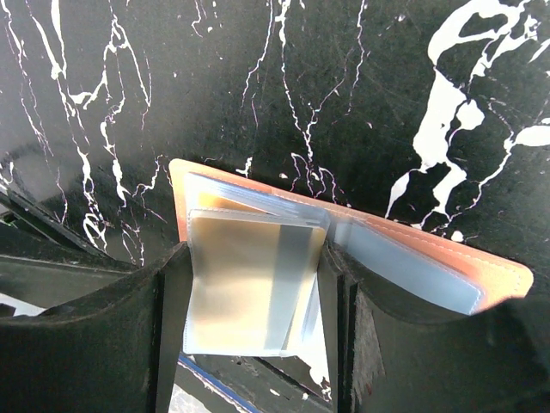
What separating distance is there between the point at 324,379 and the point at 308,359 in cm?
1.6

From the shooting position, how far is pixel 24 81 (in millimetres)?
218

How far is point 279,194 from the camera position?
0.501 ft

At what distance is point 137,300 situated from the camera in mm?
82

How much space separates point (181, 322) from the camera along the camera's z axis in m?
0.118

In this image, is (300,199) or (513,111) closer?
(513,111)

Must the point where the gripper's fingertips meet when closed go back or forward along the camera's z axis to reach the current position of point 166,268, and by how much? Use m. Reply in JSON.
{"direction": "back", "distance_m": 0.044}

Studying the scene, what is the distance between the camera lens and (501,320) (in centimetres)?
3.7

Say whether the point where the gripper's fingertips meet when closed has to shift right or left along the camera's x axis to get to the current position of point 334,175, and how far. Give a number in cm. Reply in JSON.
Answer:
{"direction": "right", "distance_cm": 3.2}

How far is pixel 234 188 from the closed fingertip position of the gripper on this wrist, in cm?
3.0

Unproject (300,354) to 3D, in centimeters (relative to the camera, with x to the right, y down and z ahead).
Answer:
(1.3, 7.7, 17.9)

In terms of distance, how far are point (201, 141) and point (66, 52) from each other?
9.8cm

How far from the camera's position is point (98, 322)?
0.062 meters

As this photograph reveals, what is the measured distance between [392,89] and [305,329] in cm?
11.7

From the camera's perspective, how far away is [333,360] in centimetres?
11.1

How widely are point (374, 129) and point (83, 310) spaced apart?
4.03 inches

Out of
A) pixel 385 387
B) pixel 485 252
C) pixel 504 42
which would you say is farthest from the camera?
pixel 485 252

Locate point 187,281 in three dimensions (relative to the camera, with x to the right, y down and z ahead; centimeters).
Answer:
(-3.3, 2.7, 12.7)

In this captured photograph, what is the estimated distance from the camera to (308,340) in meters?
0.173

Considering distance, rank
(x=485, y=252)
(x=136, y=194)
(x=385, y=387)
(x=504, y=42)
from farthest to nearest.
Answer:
(x=136, y=194)
(x=485, y=252)
(x=504, y=42)
(x=385, y=387)

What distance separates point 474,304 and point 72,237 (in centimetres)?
30.2

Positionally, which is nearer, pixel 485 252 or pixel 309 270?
pixel 485 252

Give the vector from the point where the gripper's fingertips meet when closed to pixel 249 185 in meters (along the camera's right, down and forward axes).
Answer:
(-0.004, -0.028, 0.011)

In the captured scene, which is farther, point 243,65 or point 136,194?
point 136,194

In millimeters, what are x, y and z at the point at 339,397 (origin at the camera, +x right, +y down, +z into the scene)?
(19, 57, 103)

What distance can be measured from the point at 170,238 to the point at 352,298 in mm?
155

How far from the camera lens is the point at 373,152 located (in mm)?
123
